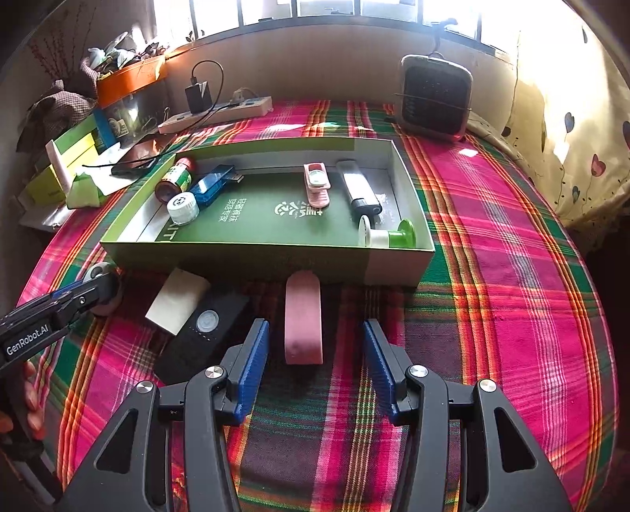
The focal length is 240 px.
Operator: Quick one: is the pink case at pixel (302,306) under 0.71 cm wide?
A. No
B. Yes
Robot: A. No
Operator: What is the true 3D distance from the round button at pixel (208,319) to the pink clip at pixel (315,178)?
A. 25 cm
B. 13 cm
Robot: B. 13 cm
